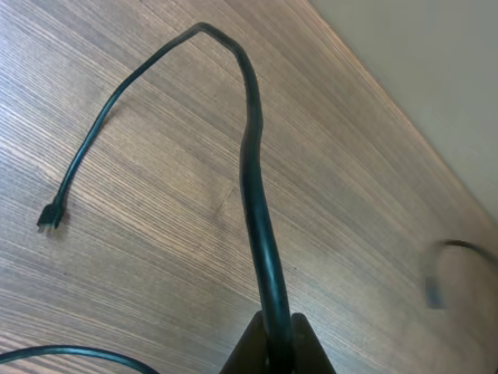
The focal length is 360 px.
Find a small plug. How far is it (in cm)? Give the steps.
Pixel: (53, 212)
Opposite edges: (43, 231), (57, 203)
Size in the image = √((57 - 43)² + (231 - 203)²) = 31 px
Real size ≈ 2.7 cm
Depth = focal length · real size / size in the image = 360 · 2.7 / 31 = 31.4 cm
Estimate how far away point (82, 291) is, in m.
0.326
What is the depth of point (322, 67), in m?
0.505
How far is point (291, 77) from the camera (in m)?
0.473
